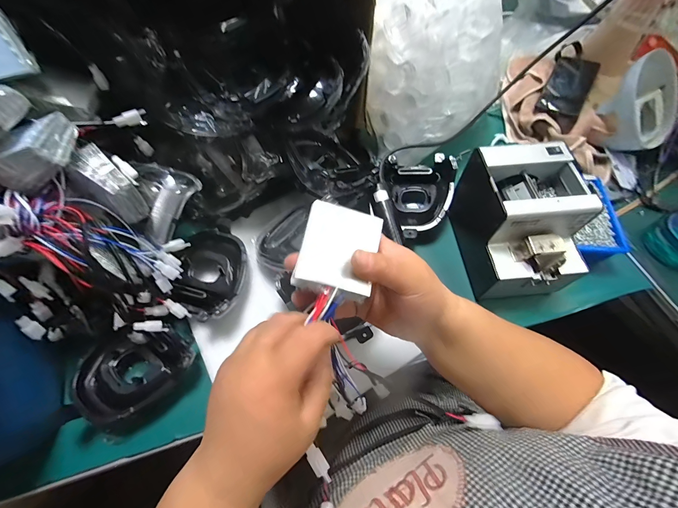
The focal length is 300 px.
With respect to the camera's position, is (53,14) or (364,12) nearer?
(53,14)

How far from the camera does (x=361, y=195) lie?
489 mm

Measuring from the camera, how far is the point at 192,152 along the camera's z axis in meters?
0.47

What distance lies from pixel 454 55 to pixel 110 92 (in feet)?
1.59

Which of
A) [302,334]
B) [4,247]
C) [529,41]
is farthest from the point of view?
[529,41]

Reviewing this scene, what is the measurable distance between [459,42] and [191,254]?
51.3 cm

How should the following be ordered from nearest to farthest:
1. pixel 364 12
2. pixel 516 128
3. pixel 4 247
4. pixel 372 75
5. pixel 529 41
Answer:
1. pixel 4 247
2. pixel 364 12
3. pixel 372 75
4. pixel 516 128
5. pixel 529 41

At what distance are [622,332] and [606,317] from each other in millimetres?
32

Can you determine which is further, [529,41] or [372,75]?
[529,41]

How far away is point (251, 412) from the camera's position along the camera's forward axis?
191 mm

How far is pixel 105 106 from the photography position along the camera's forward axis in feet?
1.31

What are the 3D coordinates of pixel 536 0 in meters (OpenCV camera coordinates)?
(0.498, -0.639, 0.758)

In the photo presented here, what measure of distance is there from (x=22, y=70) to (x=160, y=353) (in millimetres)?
352

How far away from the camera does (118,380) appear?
1.280 feet

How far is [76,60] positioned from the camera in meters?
0.36

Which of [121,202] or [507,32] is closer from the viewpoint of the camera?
[121,202]

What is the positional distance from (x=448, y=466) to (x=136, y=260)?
1.338 ft

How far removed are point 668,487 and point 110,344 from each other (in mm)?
550

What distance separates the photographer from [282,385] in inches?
7.61

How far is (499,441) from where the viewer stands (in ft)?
0.90

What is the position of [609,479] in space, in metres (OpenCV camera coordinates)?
(0.185, 0.154, 0.206)

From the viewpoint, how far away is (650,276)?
478mm

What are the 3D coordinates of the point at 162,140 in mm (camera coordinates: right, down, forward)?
(-285, -184, 486)
